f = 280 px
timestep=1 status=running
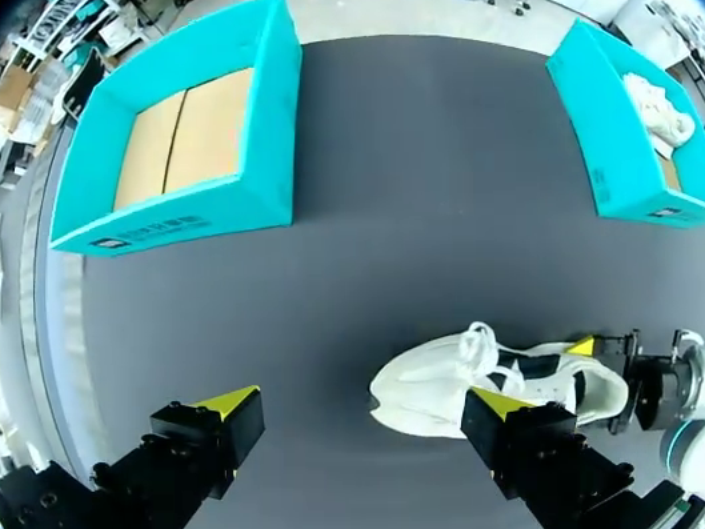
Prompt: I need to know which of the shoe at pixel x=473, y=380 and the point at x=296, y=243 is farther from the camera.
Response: The point at x=296, y=243.

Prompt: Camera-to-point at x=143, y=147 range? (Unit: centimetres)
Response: About 36.8 cm.

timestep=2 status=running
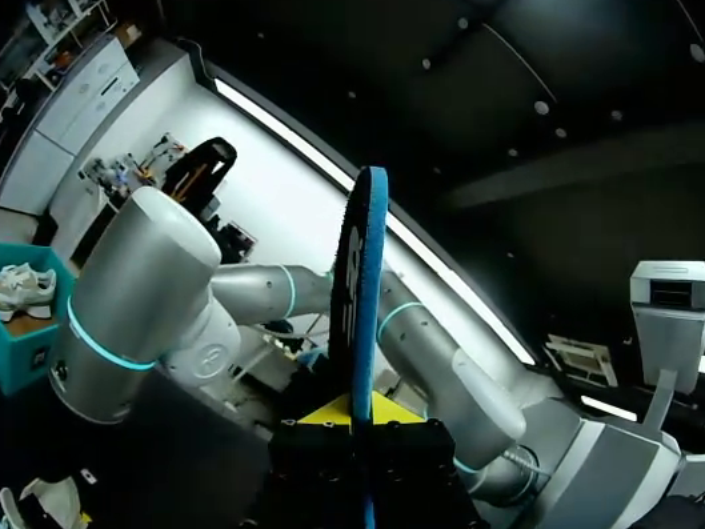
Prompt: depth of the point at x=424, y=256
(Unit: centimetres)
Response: About 332.3 cm.

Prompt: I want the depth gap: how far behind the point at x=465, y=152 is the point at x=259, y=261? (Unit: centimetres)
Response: About 44.4 cm.

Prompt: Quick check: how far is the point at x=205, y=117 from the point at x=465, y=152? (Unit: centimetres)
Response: About 301.1 cm.

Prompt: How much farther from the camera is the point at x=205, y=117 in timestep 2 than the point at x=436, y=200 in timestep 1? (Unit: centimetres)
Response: 248.3 cm.

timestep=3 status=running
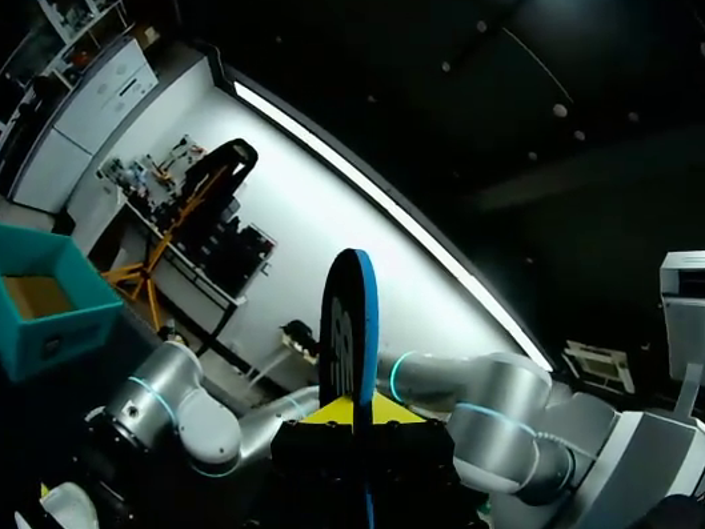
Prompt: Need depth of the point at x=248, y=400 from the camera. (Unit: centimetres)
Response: About 241.1 cm.

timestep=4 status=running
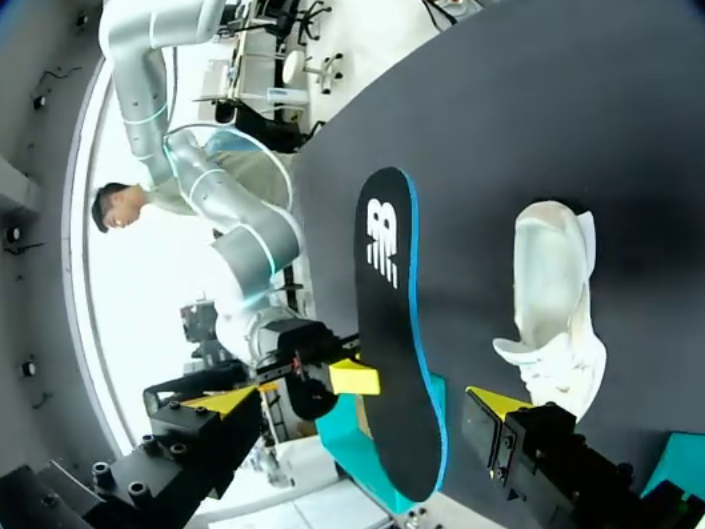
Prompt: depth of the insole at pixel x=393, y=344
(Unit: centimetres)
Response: About 18.1 cm.

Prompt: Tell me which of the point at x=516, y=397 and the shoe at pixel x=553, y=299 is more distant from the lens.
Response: The point at x=516, y=397.

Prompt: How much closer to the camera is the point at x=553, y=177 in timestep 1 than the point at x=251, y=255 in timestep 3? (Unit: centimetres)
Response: 225.7 cm.

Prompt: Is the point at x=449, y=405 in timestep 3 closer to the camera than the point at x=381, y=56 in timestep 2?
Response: Yes.

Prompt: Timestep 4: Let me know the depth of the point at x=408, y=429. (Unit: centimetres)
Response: About 17.6 cm.

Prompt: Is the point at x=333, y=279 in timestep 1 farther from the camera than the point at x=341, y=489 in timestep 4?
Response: No.

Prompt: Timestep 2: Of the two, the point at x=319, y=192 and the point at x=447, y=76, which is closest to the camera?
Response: The point at x=447, y=76.

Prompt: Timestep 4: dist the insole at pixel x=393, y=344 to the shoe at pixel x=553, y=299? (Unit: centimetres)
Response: About 22.6 cm.

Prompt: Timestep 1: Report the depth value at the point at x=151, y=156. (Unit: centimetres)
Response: About 36.1 cm.

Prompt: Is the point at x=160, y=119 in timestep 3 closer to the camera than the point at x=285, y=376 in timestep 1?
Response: No.

